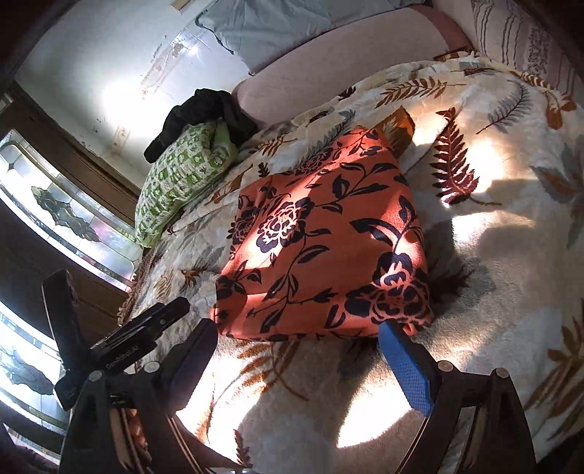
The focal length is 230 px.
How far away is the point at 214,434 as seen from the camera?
20.6 cm

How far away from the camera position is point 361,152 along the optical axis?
252 mm

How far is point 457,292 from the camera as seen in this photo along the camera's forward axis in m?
0.153

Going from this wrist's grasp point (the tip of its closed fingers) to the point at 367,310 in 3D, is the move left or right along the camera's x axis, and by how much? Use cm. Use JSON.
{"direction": "right", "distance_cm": 5.0}

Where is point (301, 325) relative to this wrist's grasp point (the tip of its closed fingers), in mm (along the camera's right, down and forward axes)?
(3, 22, 54)

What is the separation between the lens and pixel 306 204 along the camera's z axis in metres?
0.253

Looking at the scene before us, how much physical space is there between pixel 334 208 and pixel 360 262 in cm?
7.2

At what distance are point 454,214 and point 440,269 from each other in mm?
66

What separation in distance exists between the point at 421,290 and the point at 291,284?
0.120 metres

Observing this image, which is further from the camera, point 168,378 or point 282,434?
point 282,434

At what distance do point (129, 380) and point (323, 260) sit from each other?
0.171 m

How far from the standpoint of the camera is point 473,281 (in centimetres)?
14.7

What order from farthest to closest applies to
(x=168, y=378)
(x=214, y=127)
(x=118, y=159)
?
1. (x=118, y=159)
2. (x=214, y=127)
3. (x=168, y=378)

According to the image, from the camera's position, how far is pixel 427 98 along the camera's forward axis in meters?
0.279

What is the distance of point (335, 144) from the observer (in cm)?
30.3

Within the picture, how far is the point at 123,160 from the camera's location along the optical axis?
0.987 meters

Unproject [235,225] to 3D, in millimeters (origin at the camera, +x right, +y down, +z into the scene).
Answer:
(-87, -46, 315)

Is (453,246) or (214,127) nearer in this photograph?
(453,246)

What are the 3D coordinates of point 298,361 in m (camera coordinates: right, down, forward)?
(0.002, 0.104, 0.207)

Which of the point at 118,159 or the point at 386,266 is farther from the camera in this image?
the point at 118,159

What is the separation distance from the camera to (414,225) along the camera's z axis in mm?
173

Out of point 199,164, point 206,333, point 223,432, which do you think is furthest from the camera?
point 199,164

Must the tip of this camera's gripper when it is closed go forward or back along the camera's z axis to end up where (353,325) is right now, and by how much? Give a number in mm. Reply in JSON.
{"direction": "forward", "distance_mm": 29}

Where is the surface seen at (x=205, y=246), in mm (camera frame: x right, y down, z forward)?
(-202, -24, 470)

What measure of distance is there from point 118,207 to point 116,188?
0.389 feet

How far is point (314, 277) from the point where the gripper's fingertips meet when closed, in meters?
0.077

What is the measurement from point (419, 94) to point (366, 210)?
338 mm
